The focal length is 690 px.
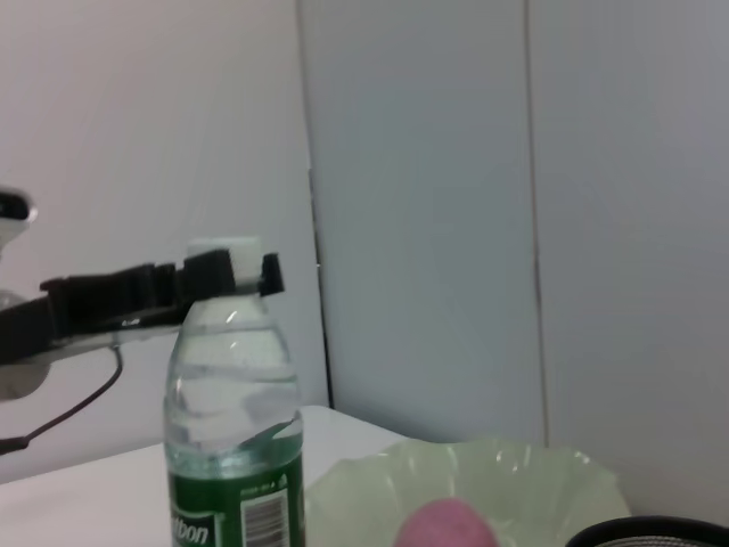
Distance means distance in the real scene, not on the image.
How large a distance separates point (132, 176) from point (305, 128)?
217 millimetres

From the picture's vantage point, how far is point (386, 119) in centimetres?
71.9

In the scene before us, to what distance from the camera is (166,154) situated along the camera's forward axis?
2.555ft

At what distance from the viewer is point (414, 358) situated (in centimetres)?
74.8

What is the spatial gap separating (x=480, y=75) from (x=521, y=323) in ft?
0.72

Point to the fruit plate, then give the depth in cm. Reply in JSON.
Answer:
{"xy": [513, 480], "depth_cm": 53.4}

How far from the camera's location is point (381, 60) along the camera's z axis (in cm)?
71.4

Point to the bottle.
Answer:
(234, 457)

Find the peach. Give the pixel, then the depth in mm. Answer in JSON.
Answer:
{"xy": [447, 528], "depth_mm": 416}

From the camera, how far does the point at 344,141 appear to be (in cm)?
79.4

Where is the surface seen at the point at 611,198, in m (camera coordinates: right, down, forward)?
(0.176, -0.056, 0.510)

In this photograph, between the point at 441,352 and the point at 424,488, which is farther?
the point at 441,352

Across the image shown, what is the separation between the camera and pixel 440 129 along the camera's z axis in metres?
0.65

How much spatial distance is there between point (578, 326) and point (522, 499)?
0.14 meters

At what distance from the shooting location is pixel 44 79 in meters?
0.71

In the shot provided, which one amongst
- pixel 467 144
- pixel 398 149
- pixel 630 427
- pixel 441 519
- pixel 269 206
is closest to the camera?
pixel 441 519

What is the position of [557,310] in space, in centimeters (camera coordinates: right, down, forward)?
(15.2, 2.9, 56.6)

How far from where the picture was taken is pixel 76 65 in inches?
28.55

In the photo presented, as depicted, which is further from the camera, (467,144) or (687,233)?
(467,144)

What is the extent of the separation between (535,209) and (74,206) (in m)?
0.48
